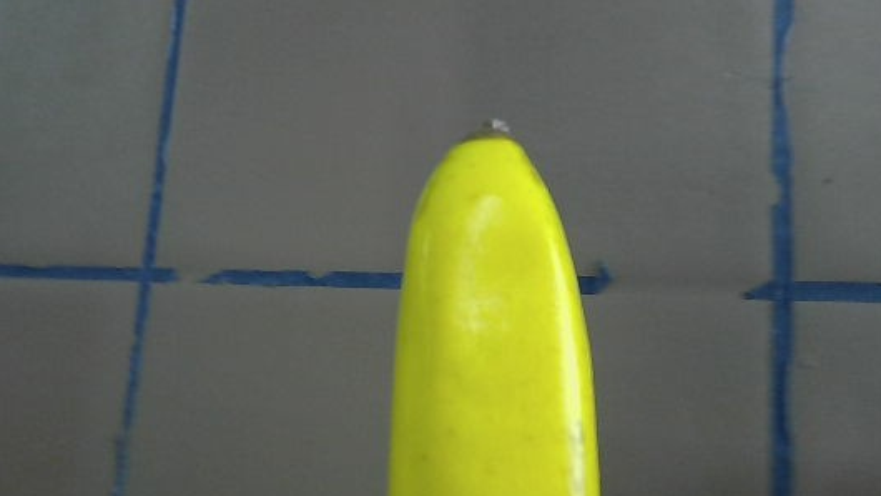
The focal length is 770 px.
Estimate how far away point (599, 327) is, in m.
0.419
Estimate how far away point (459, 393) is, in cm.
12.5
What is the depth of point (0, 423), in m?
0.549
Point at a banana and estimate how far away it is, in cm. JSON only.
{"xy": [494, 458], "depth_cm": 12.1}
